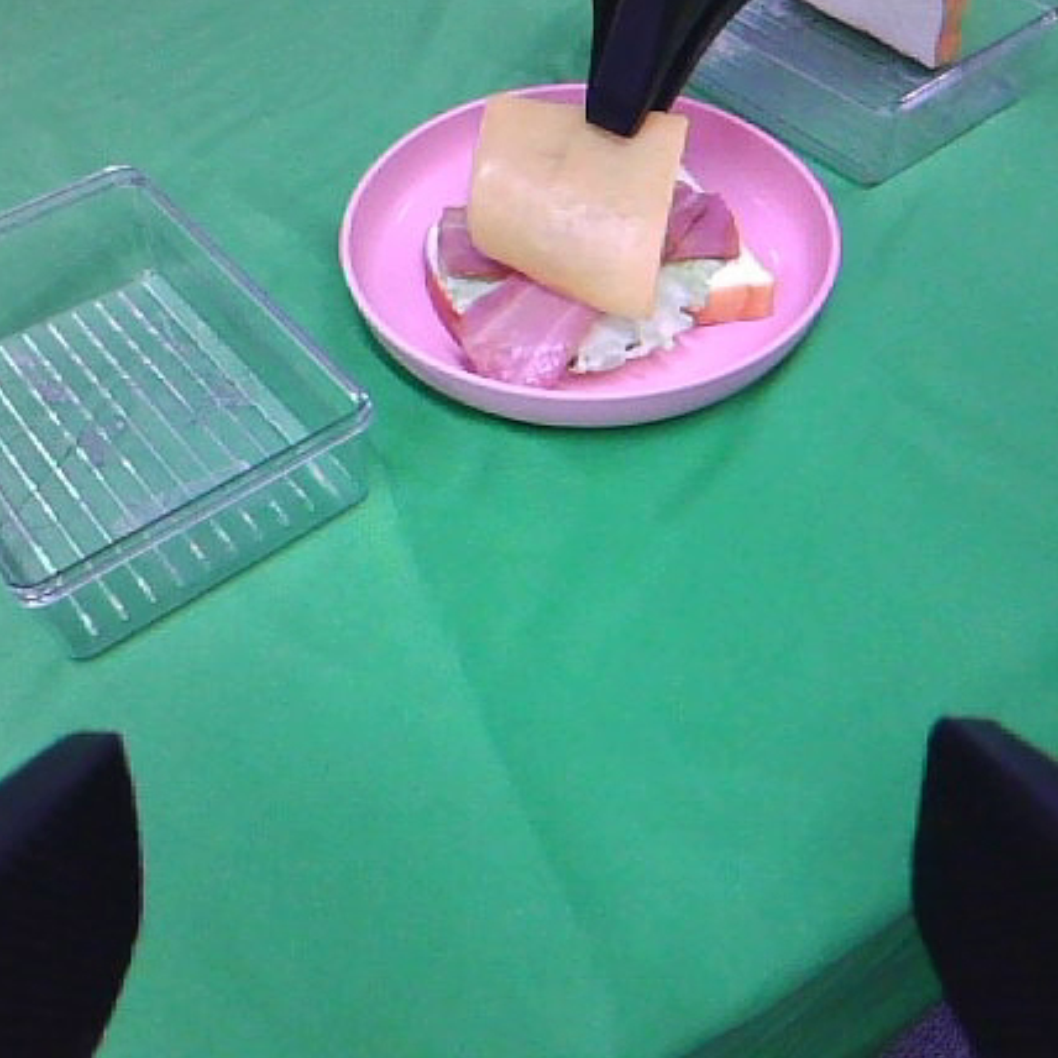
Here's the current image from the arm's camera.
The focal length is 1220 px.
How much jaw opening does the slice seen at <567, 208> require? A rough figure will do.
Approximately 78 mm.
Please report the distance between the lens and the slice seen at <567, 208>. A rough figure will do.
Approximately 465 mm.
